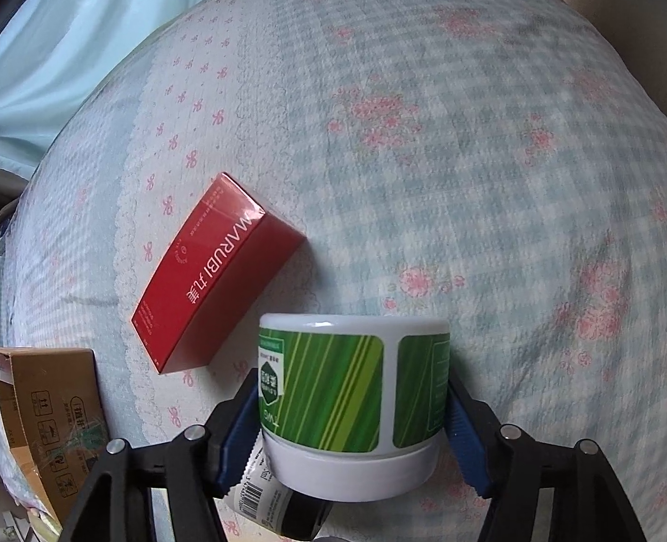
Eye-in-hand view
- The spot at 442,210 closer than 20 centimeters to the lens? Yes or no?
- yes
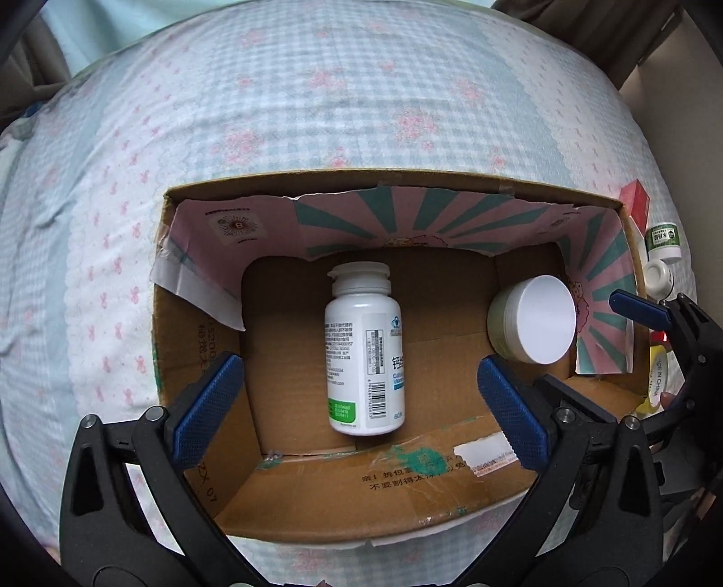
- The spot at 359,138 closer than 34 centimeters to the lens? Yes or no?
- yes
